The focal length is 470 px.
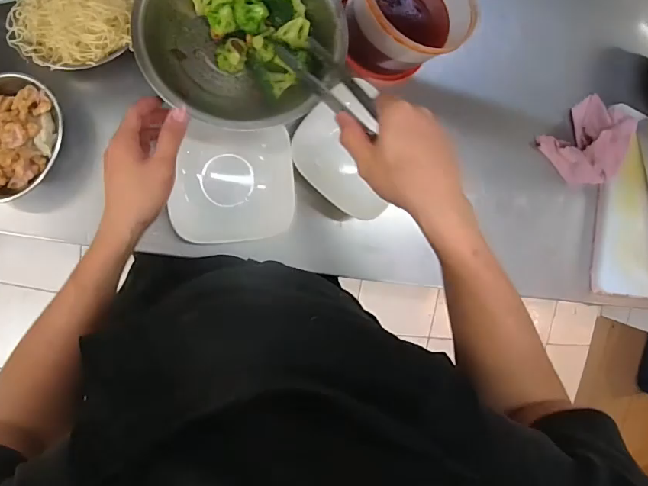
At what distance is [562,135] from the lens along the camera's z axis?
731 mm

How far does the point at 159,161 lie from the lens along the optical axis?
417mm

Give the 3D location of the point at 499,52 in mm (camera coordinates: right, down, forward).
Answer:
(291, -302, 676)

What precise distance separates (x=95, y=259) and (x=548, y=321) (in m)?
1.853

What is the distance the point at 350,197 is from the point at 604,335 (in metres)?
1.993

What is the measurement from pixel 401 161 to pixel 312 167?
0.657 feet

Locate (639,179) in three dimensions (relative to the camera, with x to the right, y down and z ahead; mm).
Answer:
(623, -121, 758)

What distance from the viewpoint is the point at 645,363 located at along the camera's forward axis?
6.622 ft

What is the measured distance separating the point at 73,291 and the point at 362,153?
29.1 centimetres

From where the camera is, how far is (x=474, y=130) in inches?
26.73

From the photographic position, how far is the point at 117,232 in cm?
40.6

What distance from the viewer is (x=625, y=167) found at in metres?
0.749

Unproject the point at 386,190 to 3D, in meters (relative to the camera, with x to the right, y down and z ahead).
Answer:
(0.054, -0.045, 0.399)

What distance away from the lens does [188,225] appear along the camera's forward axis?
0.533 m

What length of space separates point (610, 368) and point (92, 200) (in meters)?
2.445

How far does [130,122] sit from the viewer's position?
43.0 cm

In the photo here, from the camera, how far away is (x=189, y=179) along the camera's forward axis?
1.758 ft
